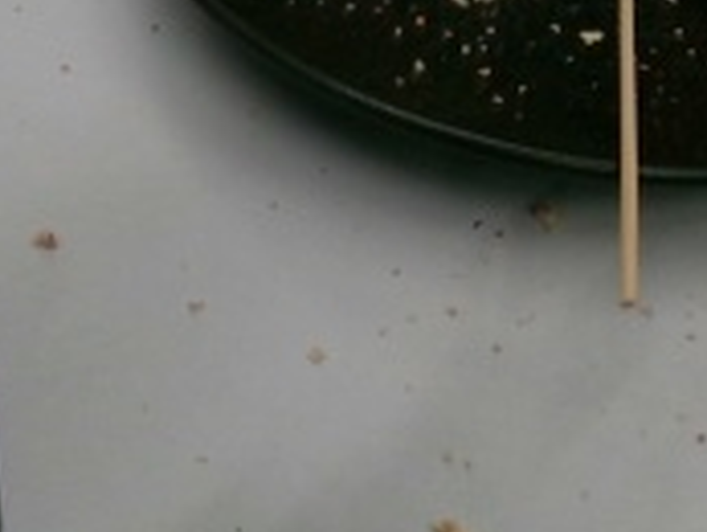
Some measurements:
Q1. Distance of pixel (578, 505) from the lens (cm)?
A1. 14.5 cm

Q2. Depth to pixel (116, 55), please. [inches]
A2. 7.8 in

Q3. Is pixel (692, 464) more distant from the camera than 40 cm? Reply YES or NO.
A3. NO

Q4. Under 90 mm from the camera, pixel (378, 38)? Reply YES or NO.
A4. NO

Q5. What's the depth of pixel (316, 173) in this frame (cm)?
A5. 18.2 cm

